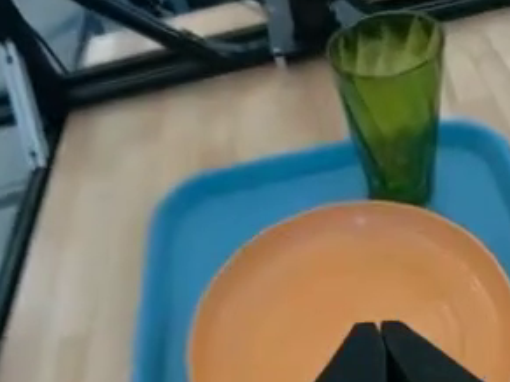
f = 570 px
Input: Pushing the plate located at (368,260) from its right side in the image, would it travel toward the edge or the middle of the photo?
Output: the middle
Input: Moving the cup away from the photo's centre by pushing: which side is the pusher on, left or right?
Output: left
